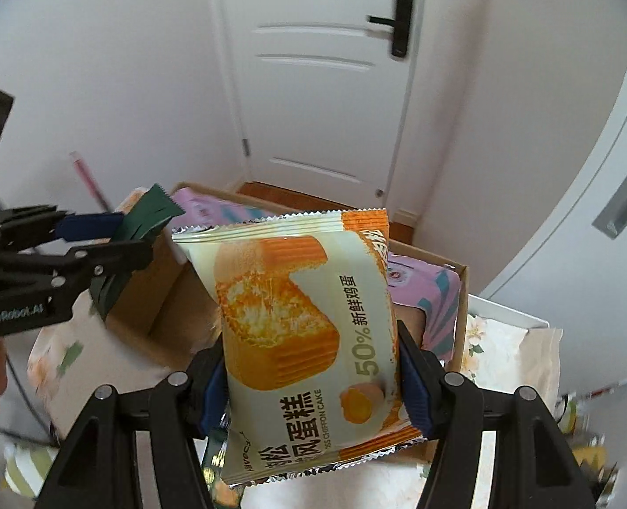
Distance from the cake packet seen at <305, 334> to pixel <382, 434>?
0.051 metres
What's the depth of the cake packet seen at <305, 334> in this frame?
0.086 metres
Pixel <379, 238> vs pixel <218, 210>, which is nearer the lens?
pixel <379, 238>
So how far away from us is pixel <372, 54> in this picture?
0.733 metres
